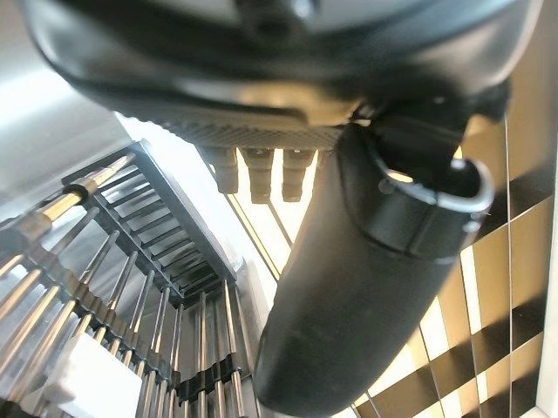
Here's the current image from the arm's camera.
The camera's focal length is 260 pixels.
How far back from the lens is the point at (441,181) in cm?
Measured from the camera, the point at (441,181) is 5.7cm away.
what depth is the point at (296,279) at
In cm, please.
Along the camera's viewing axis, the point at (296,279) is 7.1cm out.
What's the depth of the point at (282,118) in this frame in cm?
The point at (282,118) is at a depth of 6.1cm.
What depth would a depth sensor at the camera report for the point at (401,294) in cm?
The z-distance from the camera to the point at (401,294) is 6.1cm.
